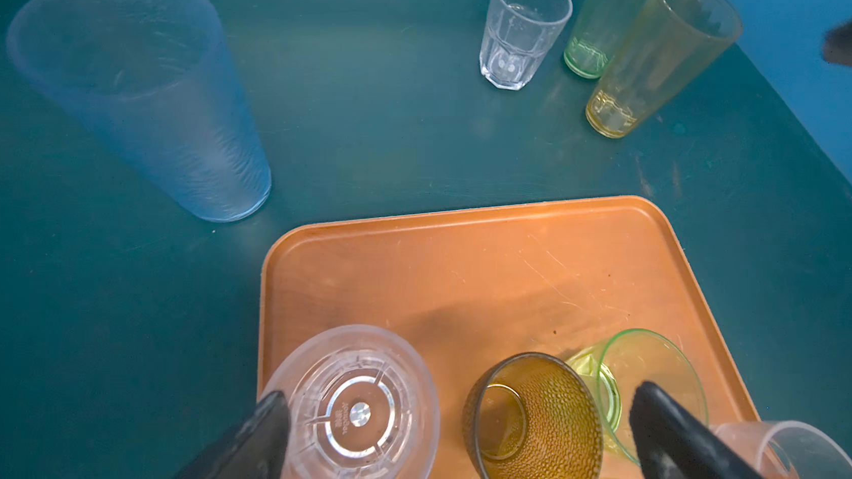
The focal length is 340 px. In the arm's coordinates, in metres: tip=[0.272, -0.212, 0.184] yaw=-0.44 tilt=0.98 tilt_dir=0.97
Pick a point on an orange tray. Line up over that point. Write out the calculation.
Orange tray: pixel (487, 284)
Where the gripper would land: (401, 407)
Gap right in the picture ≈ 0.067 m
Gap up in the picture ≈ 0.085 m
Picture right, in the arm's axes = (cos(yaw), sin(yaw)) = (cos(-0.44), sin(-0.44)) = (0.905, -0.426)
Picture up, in the arm's axes = (-sin(yaw), cos(yaw)) = (0.426, 0.905)
Move = gap right × picture right + gap up × picture up = 0.067 × (0.905, -0.426) + 0.085 × (0.426, 0.905) = (0.097, 0.048) m
Goal = tip + move = (0.272, -0.212) + (0.097, 0.048) = (0.369, -0.164) m
Length of the move = √(0.097² + 0.048²) = 0.108 m
Lined up already (within 0.02 m)? 0.108 ≥ 0.02, so no
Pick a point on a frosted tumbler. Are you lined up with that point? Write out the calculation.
Frosted tumbler: pixel (117, 43)
Where the gripper would land: (401, 407)
Gap right in the picture ≈ -0.176 m
Gap up in the picture ≈ 0.168 m
Picture right, in the arm's axes = (cos(yaw), sin(yaw)) = (cos(-0.44), sin(-0.44)) = (0.905, -0.426)
Picture up, in the arm's axes = (-sin(yaw), cos(yaw)) = (0.426, 0.905)
Move = gap right × picture right + gap up × picture up = -0.176 × (0.905, -0.426) + 0.168 × (0.426, 0.905) = (-0.088, 0.227) m
Goal = tip + move = (0.272, -0.212) + (-0.088, 0.227) = (0.184, 0.015) m
Length of the move = √((-0.088)² + 0.227²) = 0.243 m
Lined up (within 0.02 m)? 0.243 ≥ 0.02, so no
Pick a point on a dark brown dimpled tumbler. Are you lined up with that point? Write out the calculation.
Dark brown dimpled tumbler: pixel (531, 419)
Where the gripper would land: (401, 407)
Gap right in the picture ≈ 0.092 m
Gap up in the picture ≈ -0.008 m
Picture right, in the arm's axes = (cos(yaw), sin(yaw)) = (cos(-0.44), sin(-0.44)) = (0.905, -0.426)
Picture up, in the arm's axes = (-sin(yaw), cos(yaw)) = (0.426, 0.905)
Move = gap right × picture right + gap up × picture up = 0.092 × (0.905, -0.426) + (-0.008) × (0.426, 0.905) = (0.080, -0.046) m
Goal = tip + move = (0.272, -0.212) + (0.080, -0.046) = (0.352, -0.258) m
Length of the move = √(0.080² + (-0.046)²) = 0.092 m
Lined up (within 0.02 m)? 0.092 ≥ 0.02, so no
